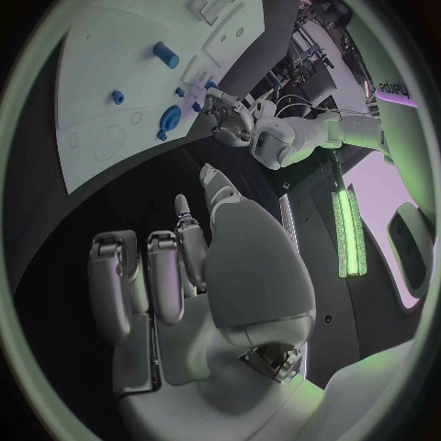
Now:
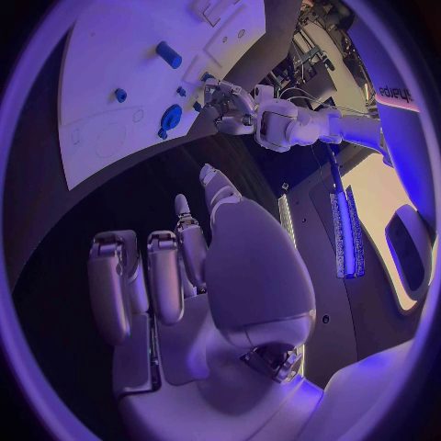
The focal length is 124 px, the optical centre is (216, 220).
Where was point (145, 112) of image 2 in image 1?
[144, 114]
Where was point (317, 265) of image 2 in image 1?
[319, 264]
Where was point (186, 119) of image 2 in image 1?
[186, 120]
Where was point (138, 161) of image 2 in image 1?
[137, 163]
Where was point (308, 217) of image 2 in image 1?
[309, 216]
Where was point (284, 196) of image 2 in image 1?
[285, 195]
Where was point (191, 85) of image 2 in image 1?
[190, 86]
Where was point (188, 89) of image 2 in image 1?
[187, 90]
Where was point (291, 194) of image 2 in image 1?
[292, 193]
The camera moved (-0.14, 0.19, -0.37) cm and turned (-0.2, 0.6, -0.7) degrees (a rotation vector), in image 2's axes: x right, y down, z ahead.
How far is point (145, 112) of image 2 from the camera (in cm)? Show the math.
Match in image 1: (144, 114)
Lens distortion: too large to triangulate
Estimated depth ≈ 18.1 cm
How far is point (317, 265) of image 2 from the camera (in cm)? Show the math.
Match in image 1: (319, 264)
Lens distortion: too large to triangulate
Estimated depth ≈ 116.9 cm
